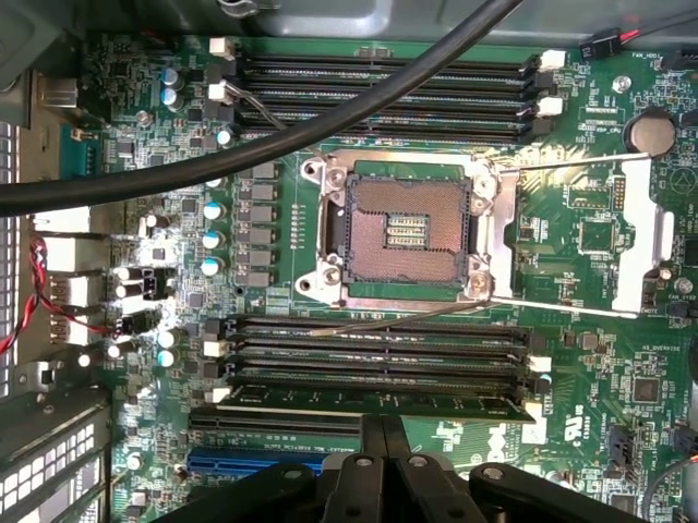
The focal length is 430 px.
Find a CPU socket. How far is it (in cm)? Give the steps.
Location: (388, 229)
Edge pixels: (319, 227), (503, 236)
Size in the image = sqrt((503 - 319)^2 + (236 - 227)^2) = 184 px
True size: about 8.6 cm
Distance from the camera = focal length * true size / size in the image = 430 * 8.6 / 184 = 20.1 cm
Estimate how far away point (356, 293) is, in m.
0.21
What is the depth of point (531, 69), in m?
0.19
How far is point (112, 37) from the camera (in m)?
0.21
